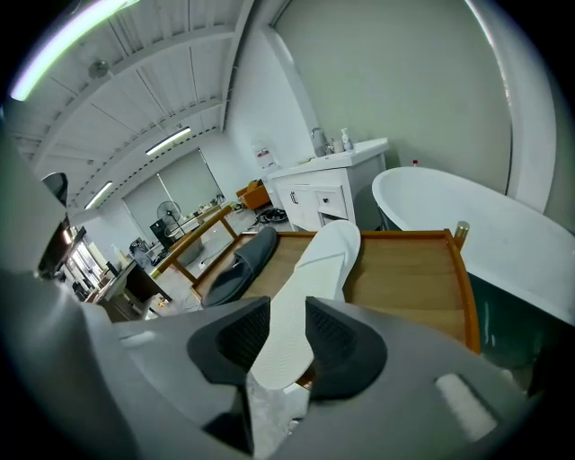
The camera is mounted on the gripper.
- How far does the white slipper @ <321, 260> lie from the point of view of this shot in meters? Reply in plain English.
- The camera is separated from the white slipper @ <321, 260> by 0.3 m.
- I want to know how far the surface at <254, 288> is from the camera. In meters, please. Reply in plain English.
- The range from the camera to the surface at <254, 288> is 0.3 m.
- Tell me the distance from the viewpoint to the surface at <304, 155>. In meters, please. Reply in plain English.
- The z-distance from the camera to the surface at <304, 155> is 1.6 m.
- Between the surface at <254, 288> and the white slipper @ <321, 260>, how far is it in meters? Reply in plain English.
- A string stretched from the white slipper @ <321, 260> to the surface at <254, 288> would measure 0.2 m.
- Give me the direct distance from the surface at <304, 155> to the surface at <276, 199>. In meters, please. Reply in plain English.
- In the real scene, the surface at <304, 155> and the surface at <276, 199> are separated by 1.1 m, point to point.
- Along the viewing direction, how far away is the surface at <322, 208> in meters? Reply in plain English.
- The distance from the camera to the surface at <322, 208> comes out to 1.0 m.
